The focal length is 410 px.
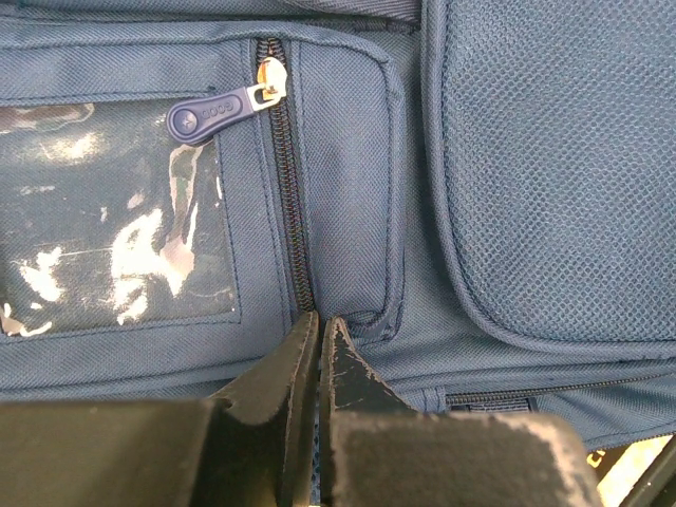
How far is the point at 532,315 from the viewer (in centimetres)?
12.9

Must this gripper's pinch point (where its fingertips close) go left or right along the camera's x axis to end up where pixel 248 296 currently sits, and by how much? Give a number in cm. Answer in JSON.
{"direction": "left", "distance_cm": 2.5}

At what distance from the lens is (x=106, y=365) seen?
0.462 feet

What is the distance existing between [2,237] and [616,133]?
0.196 m

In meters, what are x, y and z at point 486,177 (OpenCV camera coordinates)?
(0.043, -0.024, 0.126)

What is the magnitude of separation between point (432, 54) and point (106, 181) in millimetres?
111

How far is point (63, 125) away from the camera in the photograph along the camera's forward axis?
130 mm

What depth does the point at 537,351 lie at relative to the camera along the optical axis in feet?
0.465

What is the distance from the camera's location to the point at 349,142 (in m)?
0.130

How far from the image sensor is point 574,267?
12.7 cm

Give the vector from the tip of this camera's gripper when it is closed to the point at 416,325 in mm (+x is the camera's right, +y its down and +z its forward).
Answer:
(34, 0, -2)

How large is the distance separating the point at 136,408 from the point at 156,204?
11.2cm

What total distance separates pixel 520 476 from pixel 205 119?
0.128 meters

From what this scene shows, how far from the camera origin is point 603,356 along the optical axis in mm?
132

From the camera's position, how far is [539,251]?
12.7 cm

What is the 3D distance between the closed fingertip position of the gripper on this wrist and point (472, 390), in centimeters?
6.1

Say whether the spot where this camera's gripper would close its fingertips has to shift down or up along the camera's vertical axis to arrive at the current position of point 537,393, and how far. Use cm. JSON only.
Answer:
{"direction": "down", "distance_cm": 2.6}

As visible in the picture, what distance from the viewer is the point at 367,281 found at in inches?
5.37

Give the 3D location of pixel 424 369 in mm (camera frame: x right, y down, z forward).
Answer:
(28, 39, 144)

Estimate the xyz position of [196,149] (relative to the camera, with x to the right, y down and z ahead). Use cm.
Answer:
(-4.8, -3.5, 13.4)

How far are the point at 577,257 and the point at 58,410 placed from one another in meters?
0.135

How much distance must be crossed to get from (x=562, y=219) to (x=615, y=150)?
0.086 ft
